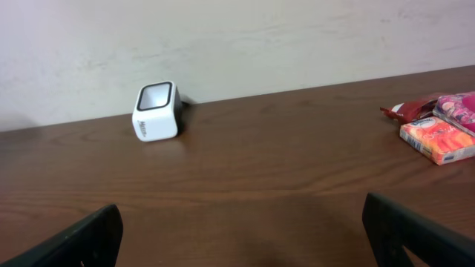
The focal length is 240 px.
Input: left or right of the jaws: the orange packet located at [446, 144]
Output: Going by the photo, right.
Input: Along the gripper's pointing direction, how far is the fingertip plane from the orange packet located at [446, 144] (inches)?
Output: Around 8 inches to go.
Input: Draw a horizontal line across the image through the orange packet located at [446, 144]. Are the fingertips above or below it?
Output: The fingertips appear below the orange packet located at [446, 144] in the image.
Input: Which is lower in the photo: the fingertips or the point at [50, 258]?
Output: In the photo, the point at [50, 258] appears lower than the fingertips.
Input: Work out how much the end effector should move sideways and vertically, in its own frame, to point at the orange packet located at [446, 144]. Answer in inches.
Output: You'd move 11 inches right and 3 inches down.
